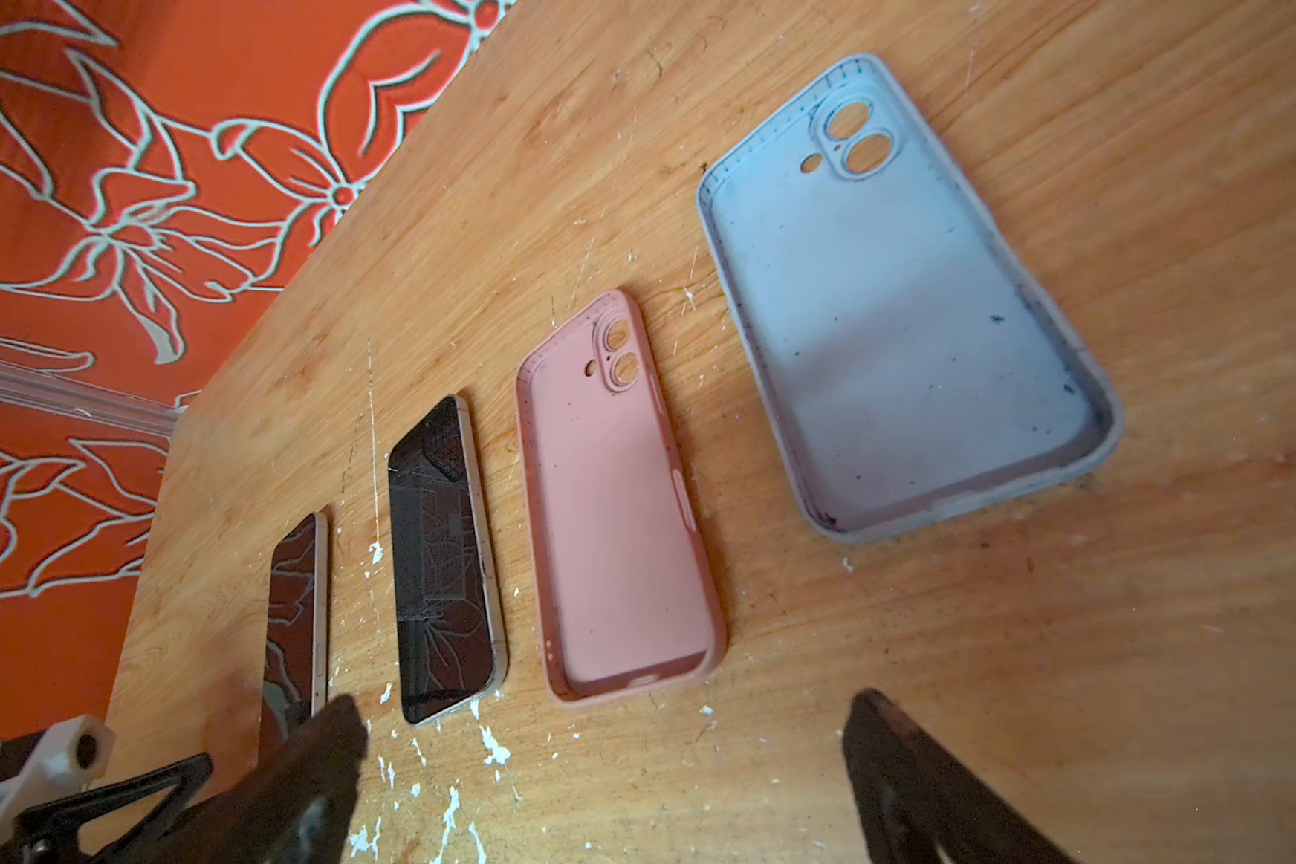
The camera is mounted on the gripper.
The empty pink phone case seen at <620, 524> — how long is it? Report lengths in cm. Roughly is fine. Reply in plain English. Looks like 15 cm.
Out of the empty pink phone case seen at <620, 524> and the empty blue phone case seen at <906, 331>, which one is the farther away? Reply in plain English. It would be the empty pink phone case.
